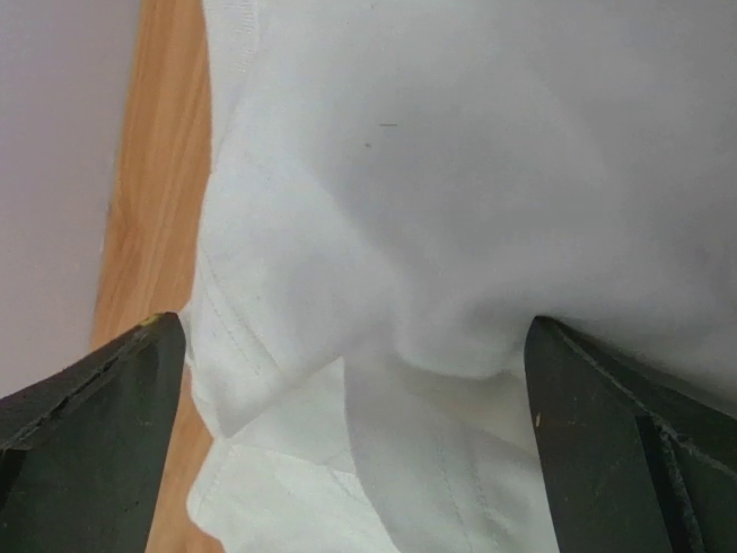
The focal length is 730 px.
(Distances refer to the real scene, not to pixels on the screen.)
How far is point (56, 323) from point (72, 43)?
191 mm

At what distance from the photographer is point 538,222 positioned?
0.437 ft

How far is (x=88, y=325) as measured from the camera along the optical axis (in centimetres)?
41.1

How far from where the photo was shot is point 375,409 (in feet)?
0.554

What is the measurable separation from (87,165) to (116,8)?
0.079 m

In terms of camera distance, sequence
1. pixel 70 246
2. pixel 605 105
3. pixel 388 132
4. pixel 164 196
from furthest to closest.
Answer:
1. pixel 70 246
2. pixel 164 196
3. pixel 388 132
4. pixel 605 105

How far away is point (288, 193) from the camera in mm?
162

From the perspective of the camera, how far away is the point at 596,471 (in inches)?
4.25

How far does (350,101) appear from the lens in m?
0.145

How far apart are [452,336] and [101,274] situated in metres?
0.269

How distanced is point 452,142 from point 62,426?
8.4 cm

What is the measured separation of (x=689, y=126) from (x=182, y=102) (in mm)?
180

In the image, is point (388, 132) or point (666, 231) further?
point (388, 132)

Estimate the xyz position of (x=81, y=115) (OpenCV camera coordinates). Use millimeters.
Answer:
(-111, -62, 278)

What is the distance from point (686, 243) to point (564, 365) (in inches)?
1.10

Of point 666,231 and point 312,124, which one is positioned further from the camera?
point 312,124

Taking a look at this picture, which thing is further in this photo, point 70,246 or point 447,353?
point 70,246

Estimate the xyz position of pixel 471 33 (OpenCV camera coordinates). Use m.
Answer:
(0.018, -0.043, 0.127)

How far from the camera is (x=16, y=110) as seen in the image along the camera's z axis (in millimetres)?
256

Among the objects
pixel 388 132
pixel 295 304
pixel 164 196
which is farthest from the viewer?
pixel 164 196

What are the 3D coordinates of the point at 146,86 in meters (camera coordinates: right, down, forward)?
(-0.082, -0.070, 0.265)

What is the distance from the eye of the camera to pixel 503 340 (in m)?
0.147

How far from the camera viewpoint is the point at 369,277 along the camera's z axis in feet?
0.518
